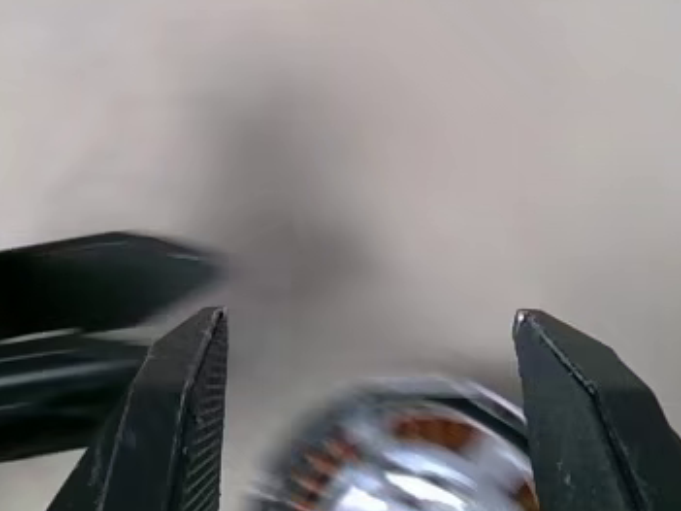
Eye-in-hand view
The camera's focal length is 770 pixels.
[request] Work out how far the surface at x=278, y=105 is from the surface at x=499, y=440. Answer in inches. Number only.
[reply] 5.3
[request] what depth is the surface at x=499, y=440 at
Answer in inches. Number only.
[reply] 5.9
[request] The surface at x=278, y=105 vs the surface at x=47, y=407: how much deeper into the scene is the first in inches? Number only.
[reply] 3.2
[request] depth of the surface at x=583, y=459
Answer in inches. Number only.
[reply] 3.1
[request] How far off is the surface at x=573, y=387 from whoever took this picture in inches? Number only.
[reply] 3.3
